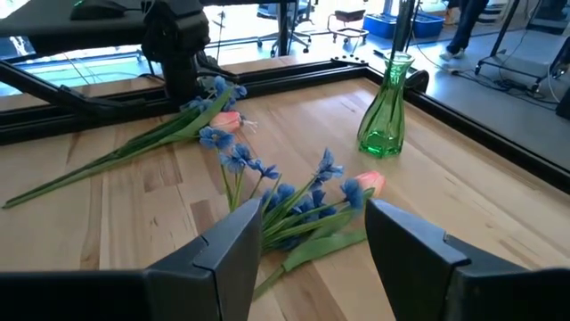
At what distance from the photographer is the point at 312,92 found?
0.55 m

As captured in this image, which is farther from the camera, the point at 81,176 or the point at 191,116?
the point at 191,116

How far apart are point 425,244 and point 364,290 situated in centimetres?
19.9

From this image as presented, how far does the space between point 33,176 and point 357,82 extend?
543 millimetres

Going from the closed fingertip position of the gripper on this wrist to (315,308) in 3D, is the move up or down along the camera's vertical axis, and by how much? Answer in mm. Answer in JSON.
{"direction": "down", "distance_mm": 99}

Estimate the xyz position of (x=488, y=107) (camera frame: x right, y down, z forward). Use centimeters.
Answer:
(164.4, -44.8, 238.3)

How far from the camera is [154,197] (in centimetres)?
32.3

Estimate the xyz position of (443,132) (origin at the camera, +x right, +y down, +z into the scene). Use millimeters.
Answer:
(238, -45, 447)

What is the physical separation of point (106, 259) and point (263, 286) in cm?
14.6

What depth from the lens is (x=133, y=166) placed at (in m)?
0.37

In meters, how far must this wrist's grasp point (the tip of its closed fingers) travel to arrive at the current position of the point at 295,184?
0.24

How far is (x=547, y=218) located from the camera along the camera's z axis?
1.018ft

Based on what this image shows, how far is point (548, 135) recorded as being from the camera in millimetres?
2068

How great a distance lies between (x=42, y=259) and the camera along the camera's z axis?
259 mm

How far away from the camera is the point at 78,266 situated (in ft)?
0.84

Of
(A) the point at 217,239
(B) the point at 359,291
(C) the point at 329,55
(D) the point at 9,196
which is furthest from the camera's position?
(C) the point at 329,55

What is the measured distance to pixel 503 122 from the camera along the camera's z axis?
7.209 ft

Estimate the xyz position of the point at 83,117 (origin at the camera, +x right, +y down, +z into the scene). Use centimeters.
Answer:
(-30.8, -6.5, 42.5)

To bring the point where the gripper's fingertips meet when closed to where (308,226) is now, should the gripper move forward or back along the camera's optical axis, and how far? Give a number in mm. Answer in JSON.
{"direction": "forward", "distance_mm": 155}

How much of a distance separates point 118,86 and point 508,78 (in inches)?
132.96

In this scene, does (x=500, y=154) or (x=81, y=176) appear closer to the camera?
(x=81, y=176)

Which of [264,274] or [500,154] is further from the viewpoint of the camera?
[500,154]

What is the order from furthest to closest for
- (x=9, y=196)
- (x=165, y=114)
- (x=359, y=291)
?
(x=165, y=114), (x=9, y=196), (x=359, y=291)

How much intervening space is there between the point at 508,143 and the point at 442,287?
433 mm

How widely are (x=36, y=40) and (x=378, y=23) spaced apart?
367.0 centimetres

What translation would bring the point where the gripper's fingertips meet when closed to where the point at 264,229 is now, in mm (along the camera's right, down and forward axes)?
(-34, 43, 150)

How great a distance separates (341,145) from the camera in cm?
41.3
